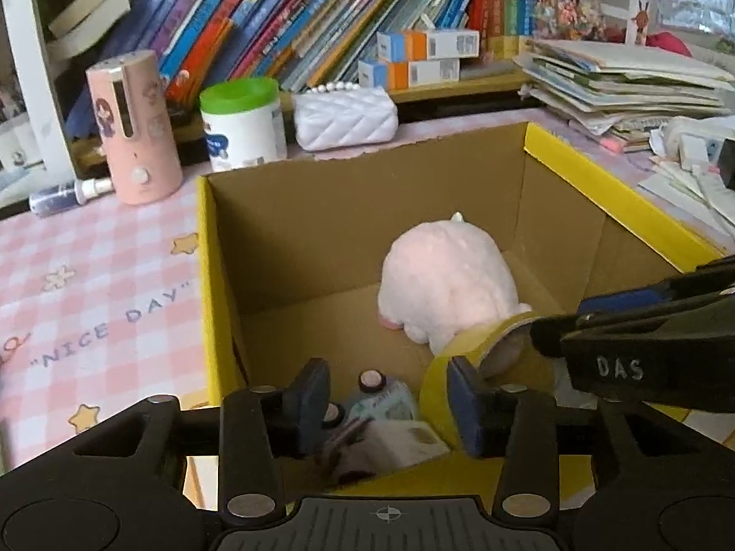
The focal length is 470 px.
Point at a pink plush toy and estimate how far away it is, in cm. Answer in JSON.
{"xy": [446, 281], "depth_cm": 27.0}
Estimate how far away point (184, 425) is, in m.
0.09
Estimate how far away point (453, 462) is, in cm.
12.8
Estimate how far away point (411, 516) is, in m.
0.06
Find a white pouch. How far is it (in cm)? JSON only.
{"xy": [345, 117], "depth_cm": 54.3}
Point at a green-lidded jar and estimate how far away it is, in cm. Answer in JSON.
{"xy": [242, 124], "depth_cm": 47.1}
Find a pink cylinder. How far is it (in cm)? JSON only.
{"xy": [135, 124], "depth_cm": 42.9}
